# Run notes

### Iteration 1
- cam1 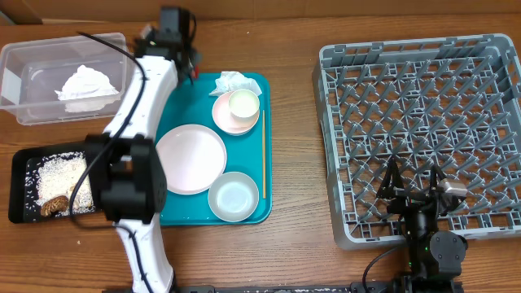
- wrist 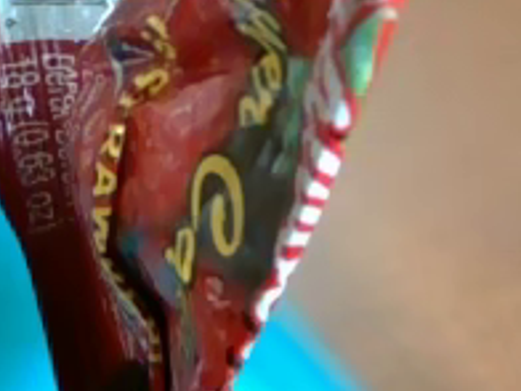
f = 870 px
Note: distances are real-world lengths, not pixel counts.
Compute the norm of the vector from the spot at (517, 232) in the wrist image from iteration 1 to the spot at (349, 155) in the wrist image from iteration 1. 2.3 inches

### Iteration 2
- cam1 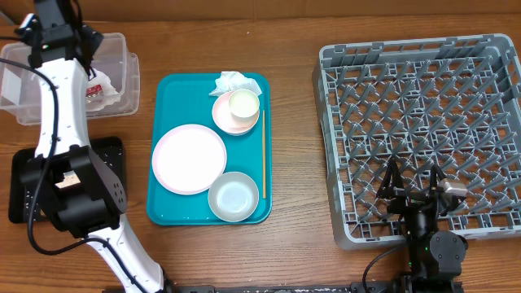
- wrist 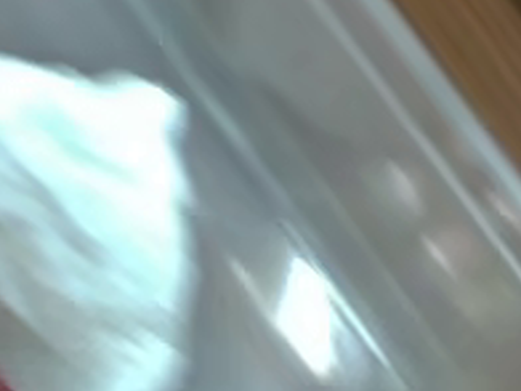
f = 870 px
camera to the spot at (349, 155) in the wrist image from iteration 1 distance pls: 9.3 inches
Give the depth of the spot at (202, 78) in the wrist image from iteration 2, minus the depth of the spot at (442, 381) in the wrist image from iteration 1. 1.8 inches
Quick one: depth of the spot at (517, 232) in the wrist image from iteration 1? 10.2 inches
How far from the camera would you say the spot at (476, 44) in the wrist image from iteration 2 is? 13.8 inches
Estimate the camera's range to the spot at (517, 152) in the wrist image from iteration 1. 10.2 inches
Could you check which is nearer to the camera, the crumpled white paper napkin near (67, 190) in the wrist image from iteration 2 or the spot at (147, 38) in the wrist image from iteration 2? the crumpled white paper napkin near (67, 190) in the wrist image from iteration 2
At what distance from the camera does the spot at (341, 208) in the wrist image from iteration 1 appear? 9.3 inches
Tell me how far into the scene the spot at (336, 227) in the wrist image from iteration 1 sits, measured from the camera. 9.3 inches
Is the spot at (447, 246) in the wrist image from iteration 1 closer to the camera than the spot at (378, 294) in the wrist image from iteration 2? yes
